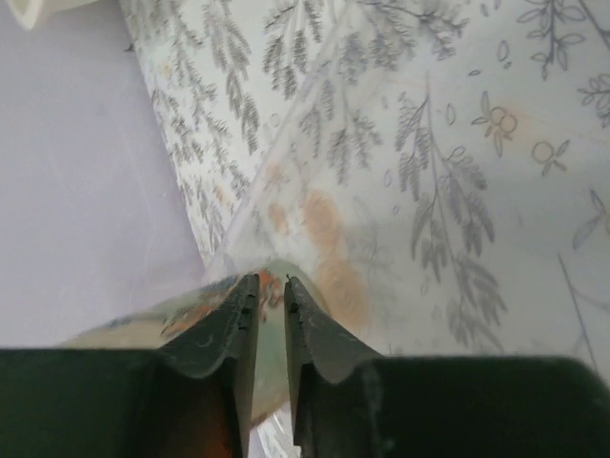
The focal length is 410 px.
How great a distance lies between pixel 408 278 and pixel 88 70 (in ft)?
0.963

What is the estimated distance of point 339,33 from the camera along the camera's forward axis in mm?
162

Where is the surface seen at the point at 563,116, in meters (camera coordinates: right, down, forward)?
(0.069, -0.030, 0.114)

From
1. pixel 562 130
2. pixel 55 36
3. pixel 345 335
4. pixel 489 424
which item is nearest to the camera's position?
pixel 489 424

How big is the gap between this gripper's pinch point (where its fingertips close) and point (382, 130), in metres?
0.074

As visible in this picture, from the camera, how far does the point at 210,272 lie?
0.357m

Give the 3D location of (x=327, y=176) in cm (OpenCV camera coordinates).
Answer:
(1.0, -2.5, 19.5)

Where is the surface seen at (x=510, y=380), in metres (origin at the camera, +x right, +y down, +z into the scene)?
(0.016, 0.012, 0.033)

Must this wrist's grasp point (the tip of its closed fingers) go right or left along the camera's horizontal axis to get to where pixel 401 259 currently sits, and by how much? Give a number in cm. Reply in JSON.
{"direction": "right", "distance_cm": 5.3}

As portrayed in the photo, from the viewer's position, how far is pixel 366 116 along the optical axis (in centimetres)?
16.6

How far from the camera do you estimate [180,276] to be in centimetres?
35.9

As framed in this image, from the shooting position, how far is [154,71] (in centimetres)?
30.8

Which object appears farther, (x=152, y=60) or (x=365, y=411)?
(x=152, y=60)

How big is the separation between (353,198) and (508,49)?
85mm

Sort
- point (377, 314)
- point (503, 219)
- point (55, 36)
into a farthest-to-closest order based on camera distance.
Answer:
point (55, 36)
point (377, 314)
point (503, 219)

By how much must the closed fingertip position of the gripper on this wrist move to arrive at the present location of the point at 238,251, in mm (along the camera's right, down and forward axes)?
(-36, -4, 148)

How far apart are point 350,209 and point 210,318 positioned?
10.5 centimetres

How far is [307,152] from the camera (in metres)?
0.200

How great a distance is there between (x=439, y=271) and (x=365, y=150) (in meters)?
0.057

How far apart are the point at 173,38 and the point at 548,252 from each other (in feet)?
0.826

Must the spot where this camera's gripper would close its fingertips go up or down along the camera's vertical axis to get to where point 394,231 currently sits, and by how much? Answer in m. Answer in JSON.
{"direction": "up", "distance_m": 0.019}

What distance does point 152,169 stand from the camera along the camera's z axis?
1.122 feet

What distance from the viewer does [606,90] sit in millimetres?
106

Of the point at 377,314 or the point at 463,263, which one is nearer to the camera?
the point at 463,263

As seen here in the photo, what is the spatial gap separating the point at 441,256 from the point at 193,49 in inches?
7.76

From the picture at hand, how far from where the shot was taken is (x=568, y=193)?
0.393ft

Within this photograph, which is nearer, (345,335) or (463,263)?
(345,335)
